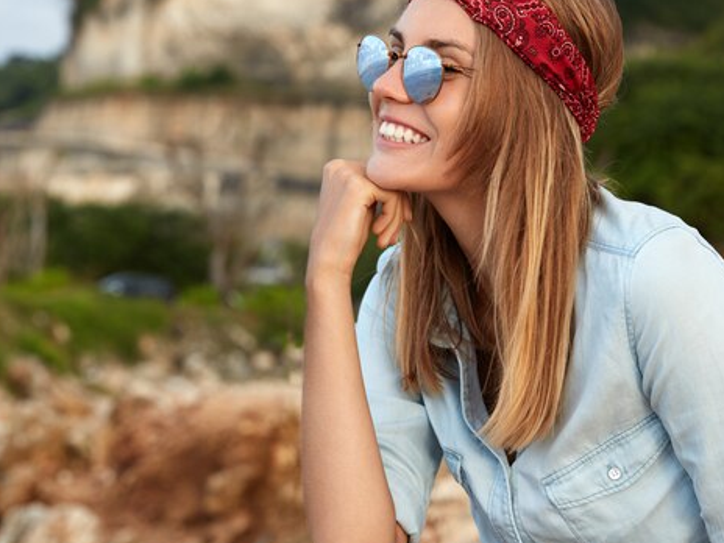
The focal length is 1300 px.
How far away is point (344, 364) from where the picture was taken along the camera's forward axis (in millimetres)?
1955

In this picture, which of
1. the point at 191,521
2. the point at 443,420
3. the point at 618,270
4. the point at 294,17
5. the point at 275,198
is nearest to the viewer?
the point at 618,270

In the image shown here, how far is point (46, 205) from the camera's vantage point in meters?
26.9

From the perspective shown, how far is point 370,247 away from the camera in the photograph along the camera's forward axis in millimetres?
3899

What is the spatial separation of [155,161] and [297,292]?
82.5ft

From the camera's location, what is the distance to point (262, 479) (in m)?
7.04

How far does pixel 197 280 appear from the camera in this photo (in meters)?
25.6

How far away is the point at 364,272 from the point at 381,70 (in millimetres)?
1034

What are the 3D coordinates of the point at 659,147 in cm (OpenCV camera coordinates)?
(516, -215, 2260)

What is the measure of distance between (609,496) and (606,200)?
0.41 m

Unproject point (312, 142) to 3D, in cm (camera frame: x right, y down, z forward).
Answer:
(-126, -331, 3336)

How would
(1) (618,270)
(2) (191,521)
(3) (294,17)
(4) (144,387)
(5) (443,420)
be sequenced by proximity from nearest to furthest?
1. (1) (618,270)
2. (5) (443,420)
3. (2) (191,521)
4. (4) (144,387)
5. (3) (294,17)

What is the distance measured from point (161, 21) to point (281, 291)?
24422 millimetres

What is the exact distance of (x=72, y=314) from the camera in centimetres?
1183

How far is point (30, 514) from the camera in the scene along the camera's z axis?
6.83 m

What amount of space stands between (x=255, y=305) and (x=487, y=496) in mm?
13163

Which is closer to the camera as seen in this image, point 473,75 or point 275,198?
point 473,75

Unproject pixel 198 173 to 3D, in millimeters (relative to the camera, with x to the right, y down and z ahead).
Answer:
(-3869, -2313, 30732)

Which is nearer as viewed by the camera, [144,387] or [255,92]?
[144,387]

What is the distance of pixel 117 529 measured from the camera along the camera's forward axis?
751 cm

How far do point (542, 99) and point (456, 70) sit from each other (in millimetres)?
135

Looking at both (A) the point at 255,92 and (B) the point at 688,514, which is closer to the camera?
(B) the point at 688,514

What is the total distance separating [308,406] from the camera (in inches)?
77.6
